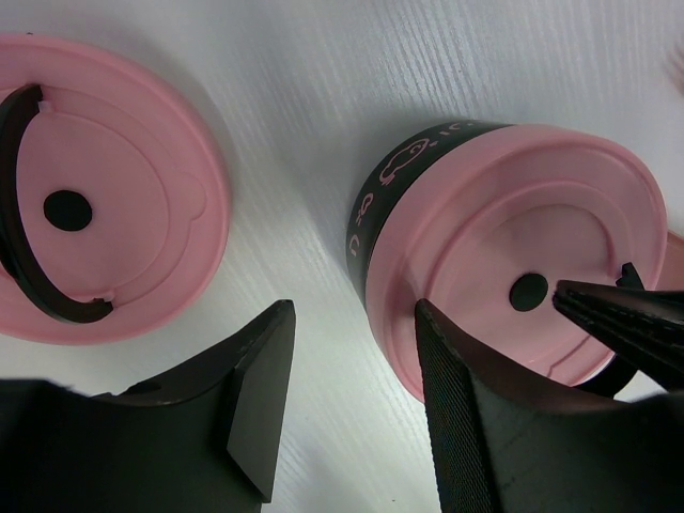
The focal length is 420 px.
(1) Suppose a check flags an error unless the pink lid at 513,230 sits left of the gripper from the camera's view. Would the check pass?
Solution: no
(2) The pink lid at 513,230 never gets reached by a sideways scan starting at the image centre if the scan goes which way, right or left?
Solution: left
